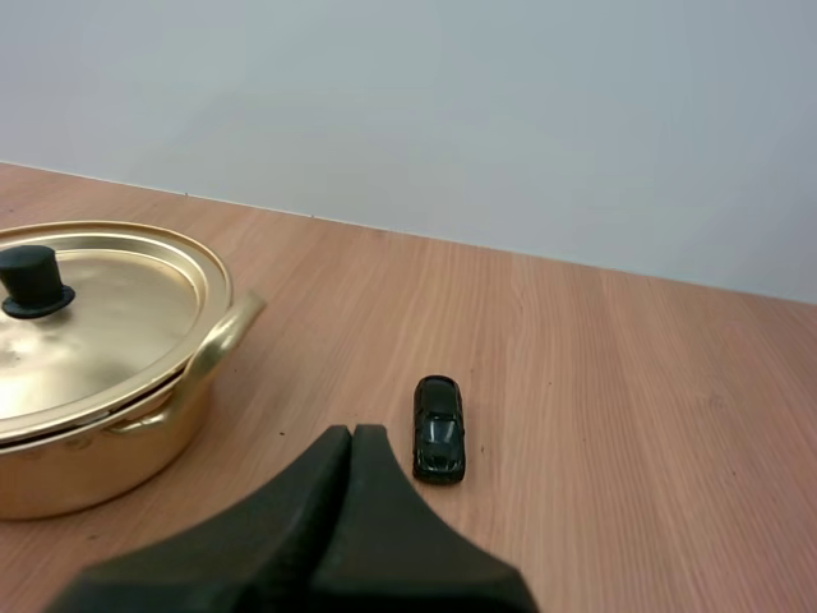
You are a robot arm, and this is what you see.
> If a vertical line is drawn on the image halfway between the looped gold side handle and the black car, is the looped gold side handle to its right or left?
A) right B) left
B) left
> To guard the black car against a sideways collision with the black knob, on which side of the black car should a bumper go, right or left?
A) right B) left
B) left
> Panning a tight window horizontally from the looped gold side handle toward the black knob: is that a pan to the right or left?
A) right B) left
B) left
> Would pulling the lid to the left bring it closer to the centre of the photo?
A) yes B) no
B) no
